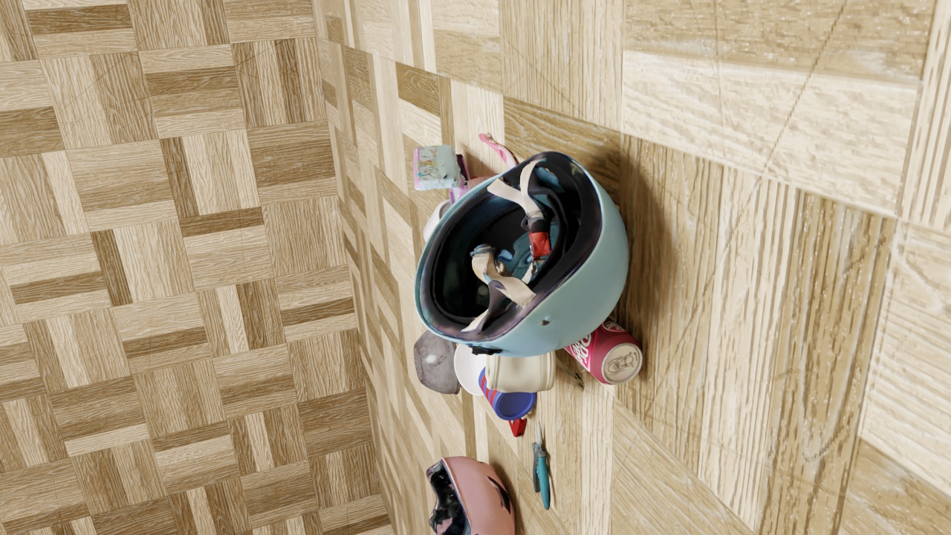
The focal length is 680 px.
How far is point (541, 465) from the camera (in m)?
1.125
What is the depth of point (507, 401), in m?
1.110
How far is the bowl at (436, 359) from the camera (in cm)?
133.5
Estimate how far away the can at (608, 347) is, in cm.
80.1
